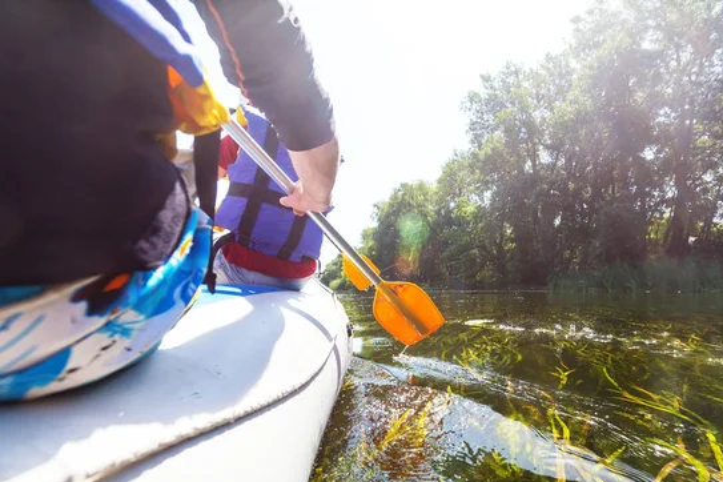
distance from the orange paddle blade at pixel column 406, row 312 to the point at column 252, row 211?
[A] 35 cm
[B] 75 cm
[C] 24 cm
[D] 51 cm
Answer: [B]
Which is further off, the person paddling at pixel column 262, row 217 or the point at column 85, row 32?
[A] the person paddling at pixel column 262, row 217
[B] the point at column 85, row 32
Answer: [A]
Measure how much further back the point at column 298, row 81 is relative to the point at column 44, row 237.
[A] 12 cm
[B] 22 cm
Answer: [B]
